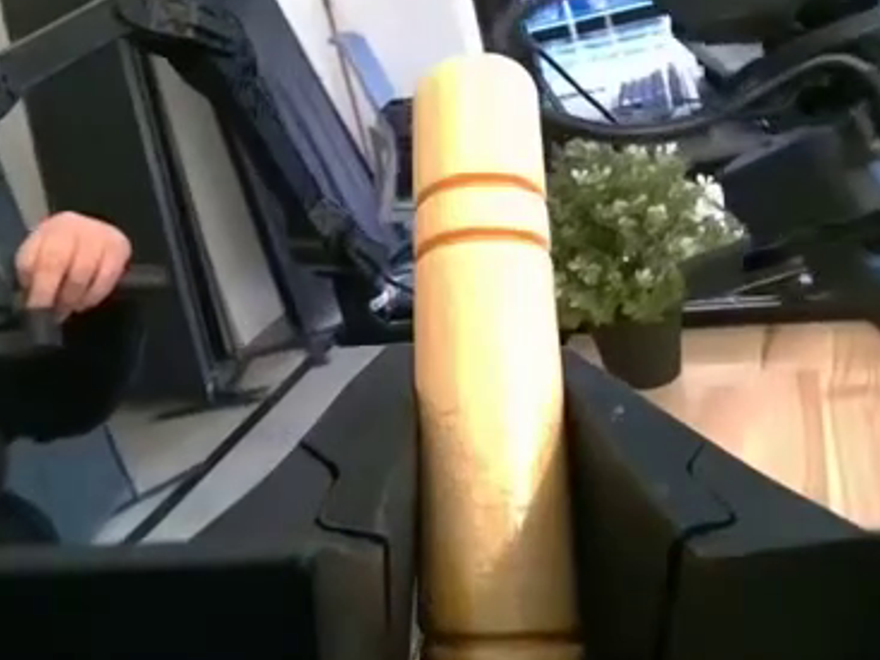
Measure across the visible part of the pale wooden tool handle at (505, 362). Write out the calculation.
Actual size ≈ 1.7 cm
Edges: (416, 367), (560, 360)
Apparent size = √((560 - 416)² + (367 - 360)²) = 144 px
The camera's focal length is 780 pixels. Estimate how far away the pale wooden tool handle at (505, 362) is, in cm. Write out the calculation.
Distance = focal length · actual size / apparent size = 780 · 1.7 / 144 = 9.2 cm
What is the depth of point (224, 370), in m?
3.06
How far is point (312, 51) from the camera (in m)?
3.61
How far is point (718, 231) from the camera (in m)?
0.60
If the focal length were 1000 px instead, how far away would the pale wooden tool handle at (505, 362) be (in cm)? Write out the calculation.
Distance = focal length · actual size / apparent size = 1000 · 1.7 / 144 = 11.8 cm
